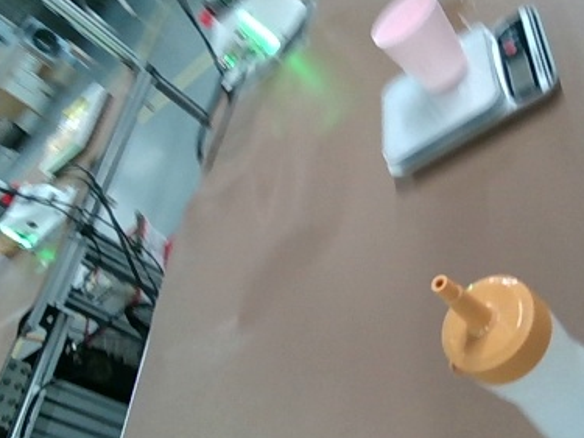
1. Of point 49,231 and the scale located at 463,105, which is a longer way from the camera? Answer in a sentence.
Comparing point 49,231 with the scale located at 463,105, the object at greater depth is point 49,231.
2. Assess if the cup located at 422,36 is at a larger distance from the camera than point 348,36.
No.
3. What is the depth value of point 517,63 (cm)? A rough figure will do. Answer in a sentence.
Point 517,63 has a depth from the camera of 61 cm.
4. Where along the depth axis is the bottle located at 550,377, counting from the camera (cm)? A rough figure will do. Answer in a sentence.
The estimated depth of the bottle located at 550,377 from the camera is 28 cm.
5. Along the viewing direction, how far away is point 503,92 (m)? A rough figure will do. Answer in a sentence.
Along the camera's viewing axis, point 503,92 is 0.59 m out.
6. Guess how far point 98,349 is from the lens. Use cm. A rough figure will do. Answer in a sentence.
The distance from the camera to point 98,349 is 166 cm.
